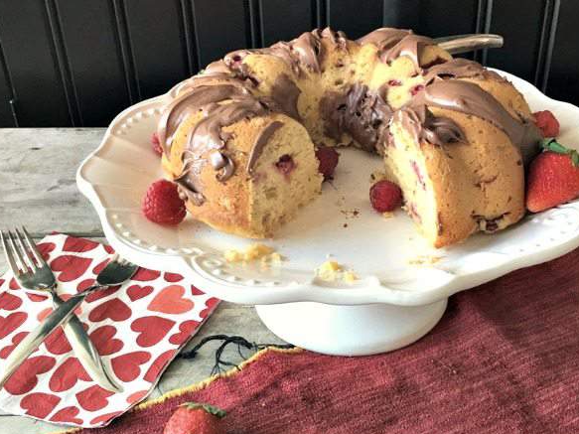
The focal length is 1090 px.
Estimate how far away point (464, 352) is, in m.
0.631
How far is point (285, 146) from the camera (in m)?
0.670
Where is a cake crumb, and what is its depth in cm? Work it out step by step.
Position in the image: (254, 254)
Edges: (223, 254), (282, 257)
Span in the image = √((282 - 223)² + (257 - 254)²) = 59 px
True span ≈ 3.4 cm
Distance from the camera = focal length × true span / span in the image = 1090 × 3.4 / 59 = 62.8 cm
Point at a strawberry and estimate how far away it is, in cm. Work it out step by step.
Position in the image: (556, 177)
Edges: (526, 208), (578, 153)
Span in the image = √((578 - 526)² + (208 - 153)²) = 76 px
True span ≈ 4.4 cm
Distance from the camera = focal length × true span / span in the image = 1090 × 4.4 / 76 = 63.1 cm
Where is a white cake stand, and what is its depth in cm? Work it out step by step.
Position in the image: (340, 239)
Edges: (105, 231), (574, 247)
Span in the image = √((574 - 105)² + (247 - 231)²) = 469 px
True span ≈ 27.4 cm
Distance from the camera = focal length × true span / span in the image = 1090 × 27.4 / 469 = 63.7 cm
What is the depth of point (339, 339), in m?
0.627
